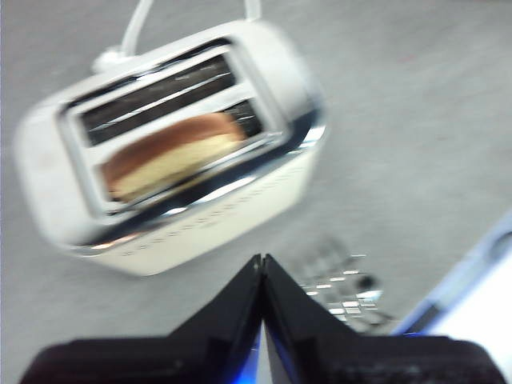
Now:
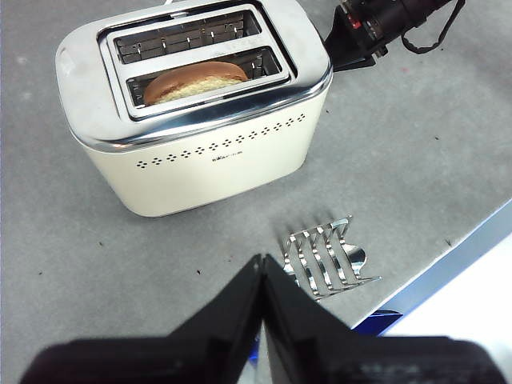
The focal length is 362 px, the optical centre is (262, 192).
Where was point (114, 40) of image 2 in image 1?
[76, 117]
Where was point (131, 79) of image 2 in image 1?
[103, 164]
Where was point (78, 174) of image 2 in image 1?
hidden
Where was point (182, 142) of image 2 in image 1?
[168, 227]
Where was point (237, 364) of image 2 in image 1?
on the gripper
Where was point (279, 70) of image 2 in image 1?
[263, 127]
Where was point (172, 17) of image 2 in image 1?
[138, 77]
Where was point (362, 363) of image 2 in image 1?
on the gripper
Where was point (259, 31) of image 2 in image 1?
[238, 80]
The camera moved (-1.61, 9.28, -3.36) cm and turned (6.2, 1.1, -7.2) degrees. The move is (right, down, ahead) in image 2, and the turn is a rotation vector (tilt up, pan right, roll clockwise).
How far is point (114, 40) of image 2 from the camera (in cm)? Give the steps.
Match in image 1: (76, 117)
Lens distortion: small
Without the rotation = (76, 117) rotated by (-6.2, -1.1, 7.2) degrees = (79, 134)
Shift in y = 134 − 40 = 94 px
Pixels from centre = 134 − 192 = -58 px
Depth = (focal length × move down − pixels from centre × move ahead) ÷ shift = (362 × 9.28 − (-58) × (-3.36)) ÷ 94 = (3359.36 − 194.88) ÷ 94 = 3164.48 ÷ 94 = 33.7 cm
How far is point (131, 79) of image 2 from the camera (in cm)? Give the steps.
Match in image 1: (103, 164)
Lens distortion: small
Without the rotation = (103, 164) rotated by (-6.2, -1.1, 7.2) degrees = (98, 183)
Shift in y = 183 − 79 = 104 px
Pixels from centre = 183 − 192 = -9 px
Depth = (focal length × move down − pixels from centre × move ahead) ÷ shift = (362 × 9.28 − (-9) × (-3.36)) ÷ 104 = (3359.36 − 30.24) ÷ 104 = 3329.12 ÷ 104 = 32.0 cm
